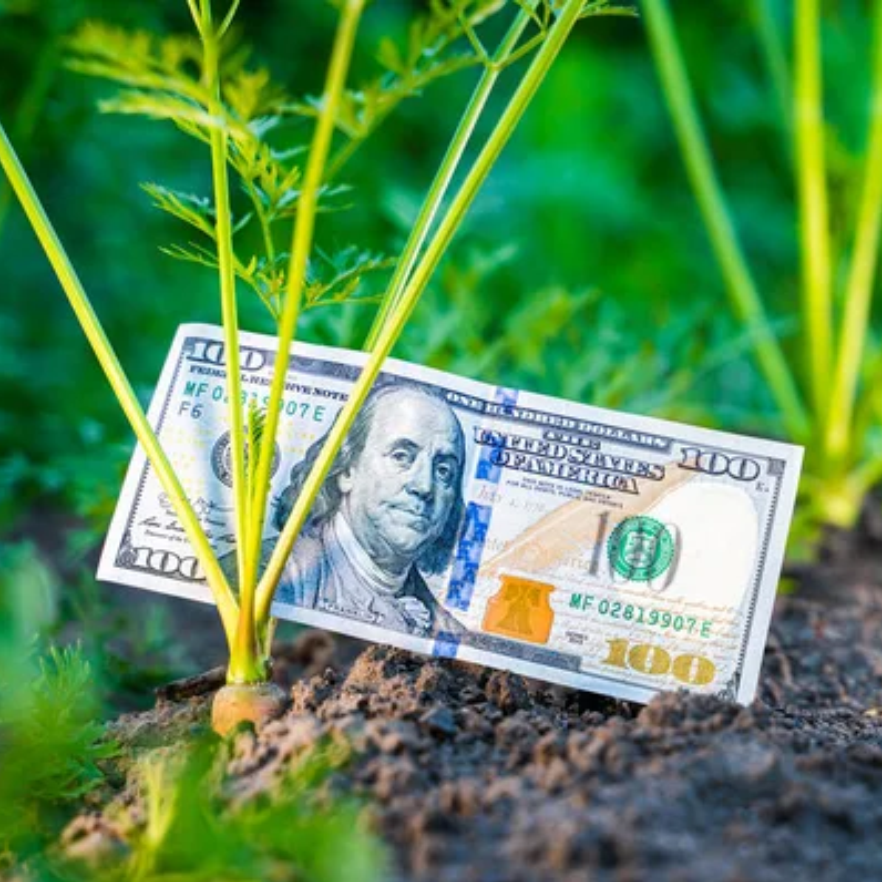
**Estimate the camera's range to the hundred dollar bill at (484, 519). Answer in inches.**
19.1 in

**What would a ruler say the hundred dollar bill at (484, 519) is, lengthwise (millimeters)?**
155 mm

